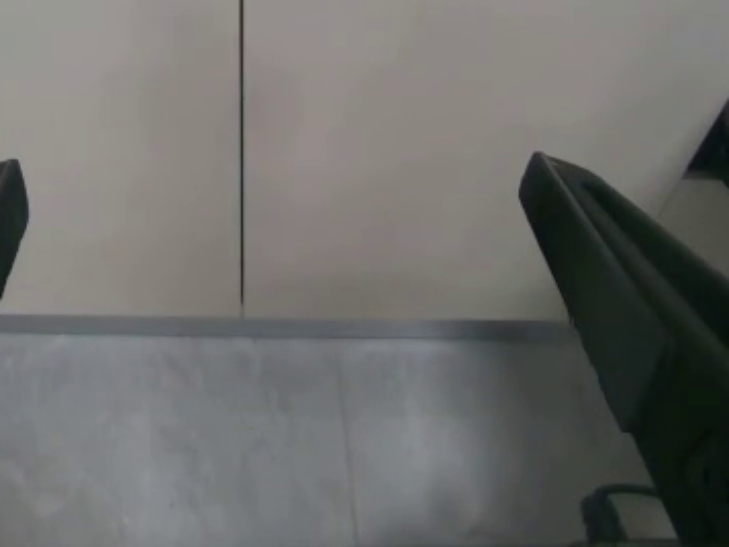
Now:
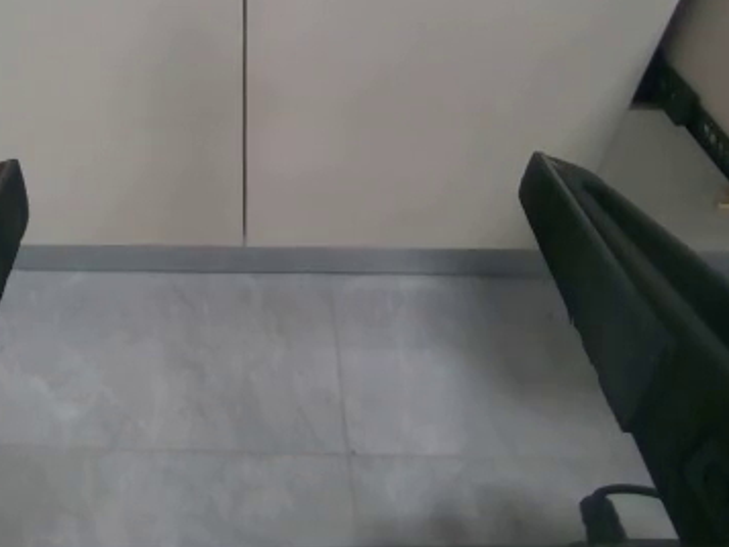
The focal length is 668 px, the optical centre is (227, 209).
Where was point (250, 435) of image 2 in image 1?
[248, 533]
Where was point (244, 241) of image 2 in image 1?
[241, 312]
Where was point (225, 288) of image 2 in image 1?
[221, 355]
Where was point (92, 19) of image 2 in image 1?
[64, 83]
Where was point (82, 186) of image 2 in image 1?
[59, 257]
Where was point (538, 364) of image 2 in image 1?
[567, 445]
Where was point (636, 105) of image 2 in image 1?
[695, 171]
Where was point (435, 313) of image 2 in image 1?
[453, 384]
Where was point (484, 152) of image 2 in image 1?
[514, 222]
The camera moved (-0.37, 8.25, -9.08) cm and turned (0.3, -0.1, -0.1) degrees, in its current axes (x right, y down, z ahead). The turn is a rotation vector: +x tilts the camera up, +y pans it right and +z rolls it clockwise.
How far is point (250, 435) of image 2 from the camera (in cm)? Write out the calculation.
Match in image 1: (248, 533)
Lens distortion: small
With the camera's turn undone = (248, 533) rotated by (-0.3, 0.1, 0.1) degrees = (249, 537)
Disparity in y = 537 - 435 = 102 px
Pixels from centre = 537 - 209 = 328 px
Depth = (focal length · move down - pixels from centre · move ahead) / disparity = (668 · 8.25 - 328 · (-9.08)) / 102 = (5511 - (-2978.24)) / 102 = 8489.24 / 102 = 83.2 cm
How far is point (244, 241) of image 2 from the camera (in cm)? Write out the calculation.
Match in image 1: (241, 312)
Lens distortion: small
With the camera's turn undone = (241, 312) rotated by (-0.3, 0.1, 0.1) degrees = (242, 316)
Disparity in y = 316 - 241 = 75 px
Pixels from centre = 316 - 209 = 107 px
Depth = (focal length · move down - pixels from centre · move ahead) / disparity = (668 · 8.25 - 107 · (-9.08)) / 75 = (5511 - (-971.56)) / 75 = 6482.56 / 75 = 86.4 cm
